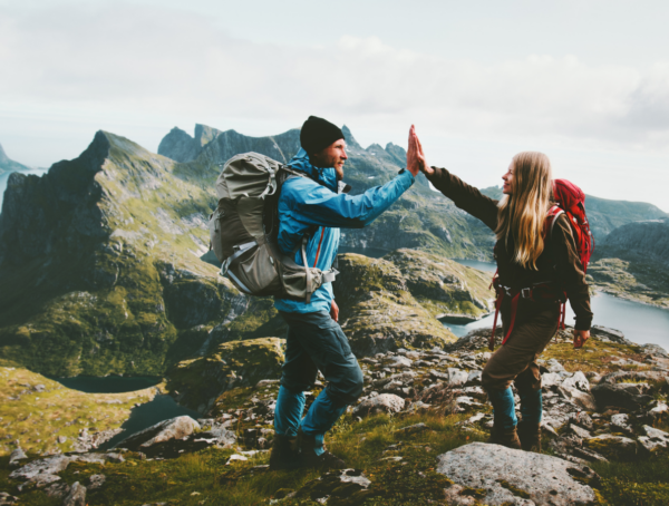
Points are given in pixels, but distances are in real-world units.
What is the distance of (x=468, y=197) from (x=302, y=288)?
3.41m

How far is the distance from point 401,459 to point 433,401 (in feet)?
17.6

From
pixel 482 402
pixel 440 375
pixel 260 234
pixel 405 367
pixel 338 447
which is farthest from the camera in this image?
pixel 405 367

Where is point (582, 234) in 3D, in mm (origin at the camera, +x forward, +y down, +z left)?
(5473, -279, -3768)

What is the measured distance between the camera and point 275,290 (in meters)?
4.73

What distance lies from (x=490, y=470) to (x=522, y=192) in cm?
396

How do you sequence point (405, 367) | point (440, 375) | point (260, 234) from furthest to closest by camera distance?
point (405, 367)
point (440, 375)
point (260, 234)

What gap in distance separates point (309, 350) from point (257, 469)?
2557mm

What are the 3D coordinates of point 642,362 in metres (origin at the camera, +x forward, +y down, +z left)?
(17.16, 5.23, -14.68)

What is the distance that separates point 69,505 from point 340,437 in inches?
208

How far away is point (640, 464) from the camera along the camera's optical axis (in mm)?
5535

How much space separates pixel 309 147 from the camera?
4.96m

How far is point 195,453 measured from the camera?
8062 mm

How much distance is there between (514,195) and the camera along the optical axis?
17.9ft

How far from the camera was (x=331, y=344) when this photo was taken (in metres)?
4.88

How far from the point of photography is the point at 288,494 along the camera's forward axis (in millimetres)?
4926

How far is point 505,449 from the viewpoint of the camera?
544 cm

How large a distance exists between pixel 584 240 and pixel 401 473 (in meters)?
4.41

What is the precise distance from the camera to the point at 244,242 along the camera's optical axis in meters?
4.84

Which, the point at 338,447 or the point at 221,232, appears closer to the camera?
the point at 221,232

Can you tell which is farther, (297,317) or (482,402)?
(482,402)

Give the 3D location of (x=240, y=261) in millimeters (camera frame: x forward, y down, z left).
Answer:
(4773, 111, 1248)

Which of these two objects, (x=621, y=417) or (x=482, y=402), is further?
(x=482, y=402)
